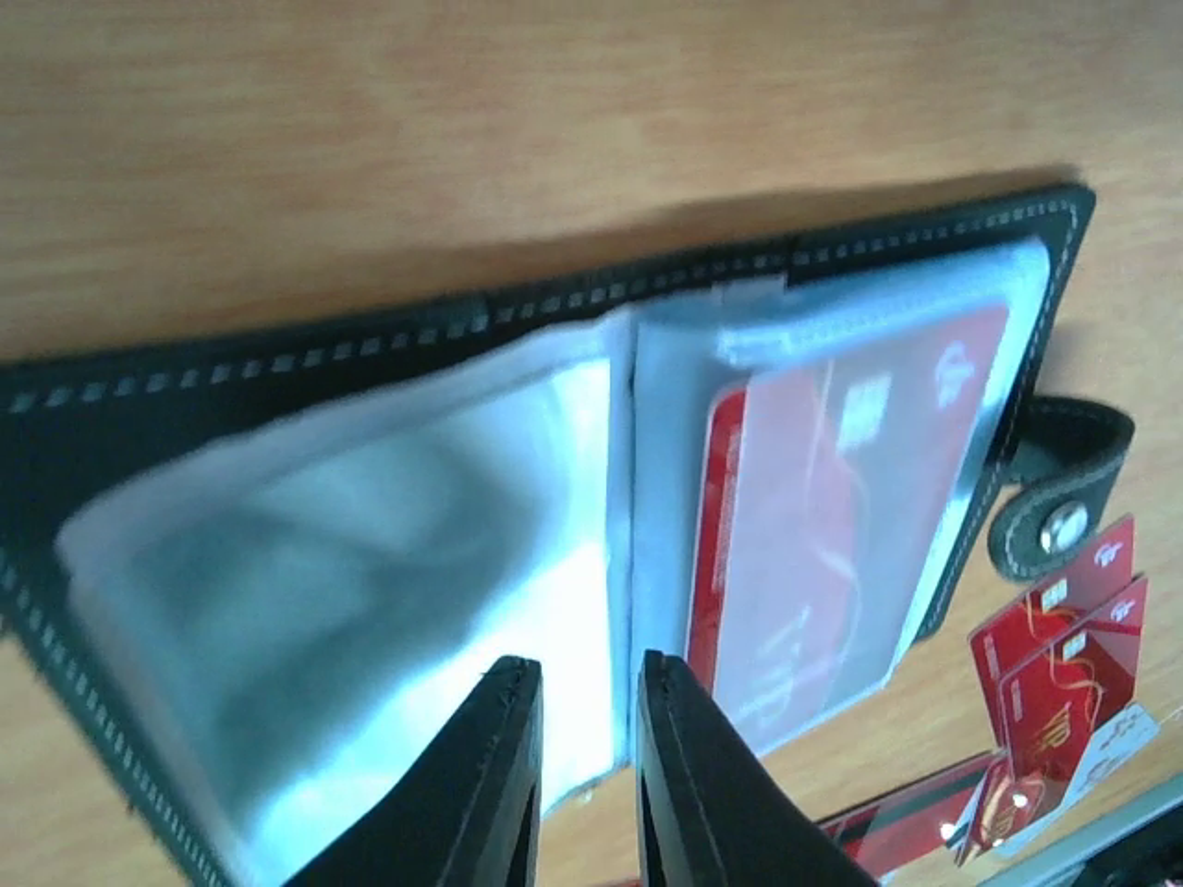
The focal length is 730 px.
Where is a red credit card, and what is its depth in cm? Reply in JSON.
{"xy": [1045, 610], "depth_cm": 19.4}
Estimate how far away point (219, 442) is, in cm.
7.9
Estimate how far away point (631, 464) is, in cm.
10.0
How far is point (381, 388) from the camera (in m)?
0.083
